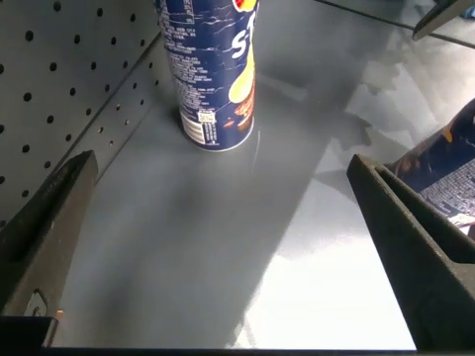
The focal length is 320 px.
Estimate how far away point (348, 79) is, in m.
0.303
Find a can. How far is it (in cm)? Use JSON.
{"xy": [207, 26], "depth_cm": 17.0}
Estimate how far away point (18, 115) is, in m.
0.197
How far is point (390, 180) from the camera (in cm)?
10.5
